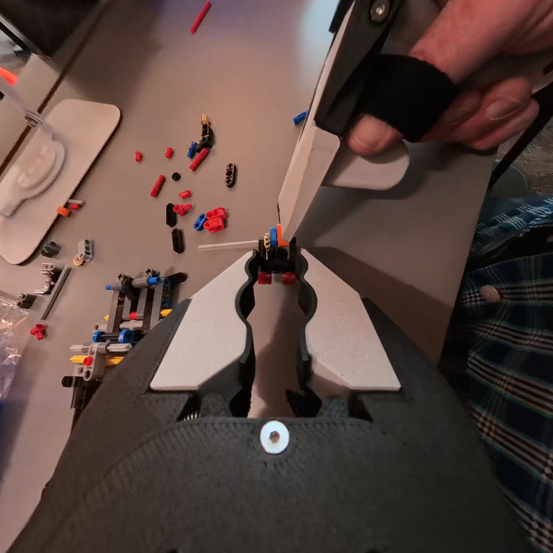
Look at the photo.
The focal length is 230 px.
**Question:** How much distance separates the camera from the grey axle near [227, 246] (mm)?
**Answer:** about 186 mm

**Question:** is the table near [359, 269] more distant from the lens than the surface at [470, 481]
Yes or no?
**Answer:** yes

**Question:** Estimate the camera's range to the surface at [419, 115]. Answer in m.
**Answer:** about 0.096 m

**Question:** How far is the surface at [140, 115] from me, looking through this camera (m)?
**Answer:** about 0.277 m

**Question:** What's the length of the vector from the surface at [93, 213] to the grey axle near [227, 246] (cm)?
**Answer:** about 17.8 cm

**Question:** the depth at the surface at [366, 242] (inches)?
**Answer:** about 6.0 in

